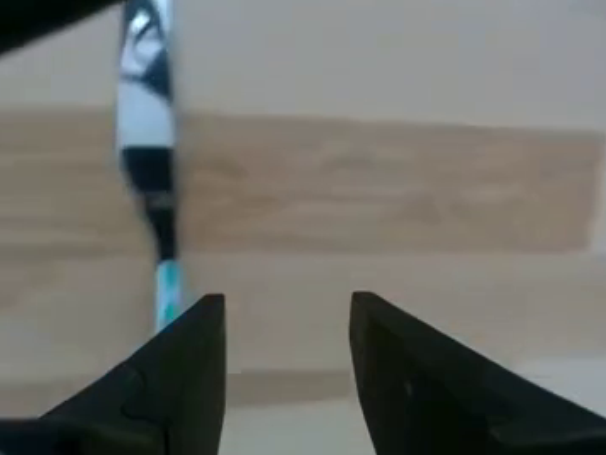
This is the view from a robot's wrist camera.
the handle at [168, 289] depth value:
7.8 inches.
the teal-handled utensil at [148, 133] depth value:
7.2 inches.
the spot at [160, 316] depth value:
7.9 inches.
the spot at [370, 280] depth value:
8.7 inches.
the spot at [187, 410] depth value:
2.5 inches.
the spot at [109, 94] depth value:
7.1 inches.
